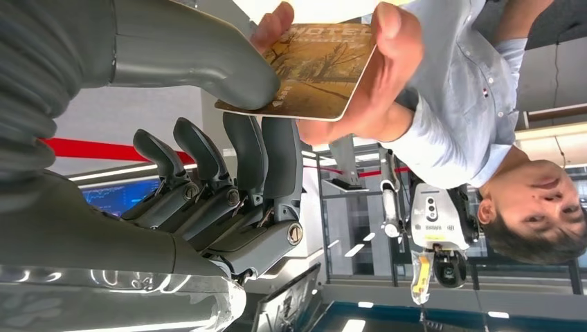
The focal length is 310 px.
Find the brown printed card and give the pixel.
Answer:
(311, 69)

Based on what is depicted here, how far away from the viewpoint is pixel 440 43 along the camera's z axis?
0.511 metres
